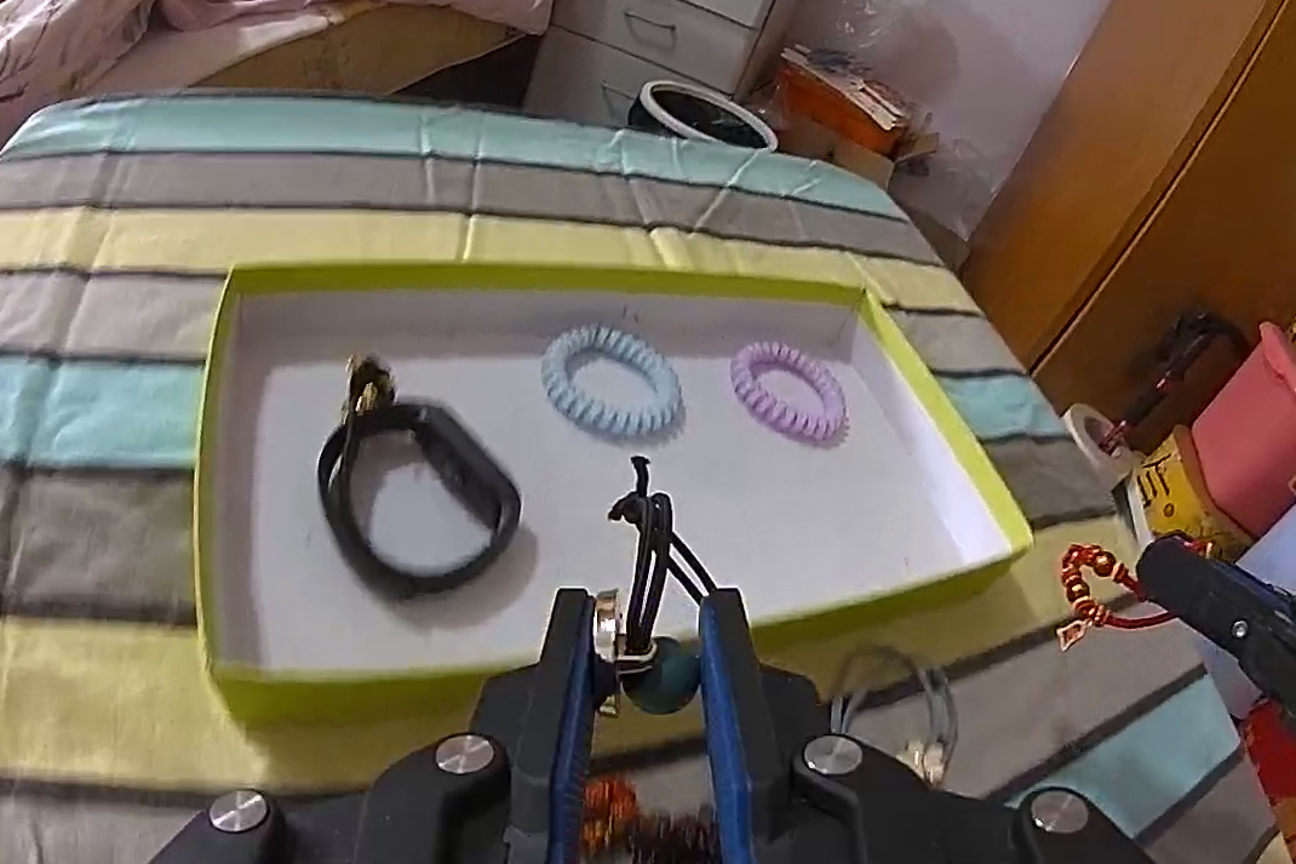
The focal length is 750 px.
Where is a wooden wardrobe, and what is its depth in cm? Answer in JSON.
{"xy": [1209, 130], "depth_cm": 70.0}
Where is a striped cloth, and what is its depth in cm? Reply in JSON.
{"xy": [45, 535], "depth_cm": 16.5}
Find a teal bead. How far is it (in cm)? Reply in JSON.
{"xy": [664, 688], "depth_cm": 12.2}
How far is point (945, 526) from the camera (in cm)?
29.7
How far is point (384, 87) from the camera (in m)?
0.969
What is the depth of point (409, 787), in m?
0.072
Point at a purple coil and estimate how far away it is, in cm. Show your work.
Position in the image: (792, 419)
Endpoints: (734, 358), (845, 426)
Span in pixels = sqrt((845 - 734)^2 + (426 - 358)^2) = 130 px
Actual span: about 5.5 cm
Distance = focal length * actual span / span in pixels = 750 * 5.5 / 130 = 31.7 cm
